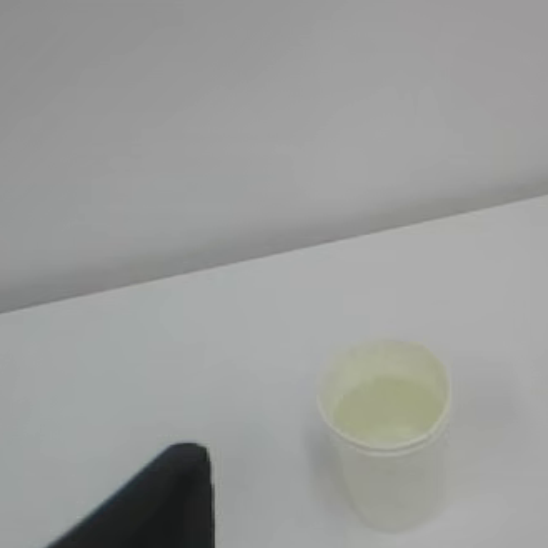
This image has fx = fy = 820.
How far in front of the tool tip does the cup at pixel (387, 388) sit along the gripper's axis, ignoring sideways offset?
approx. 298 millimetres
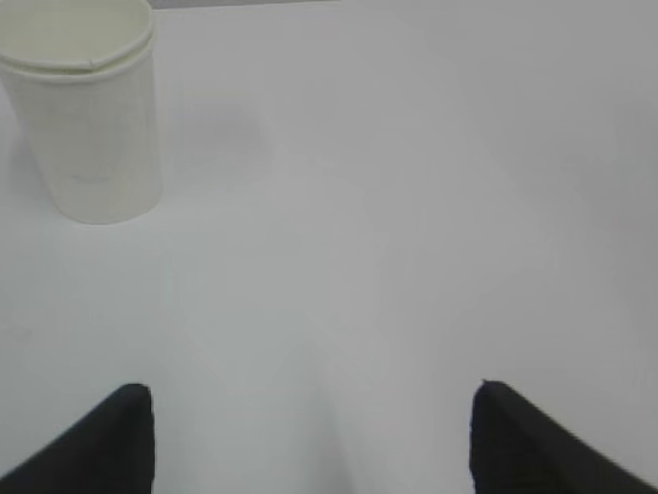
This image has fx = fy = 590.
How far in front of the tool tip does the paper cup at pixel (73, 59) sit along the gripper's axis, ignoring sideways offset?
approx. 134 millimetres
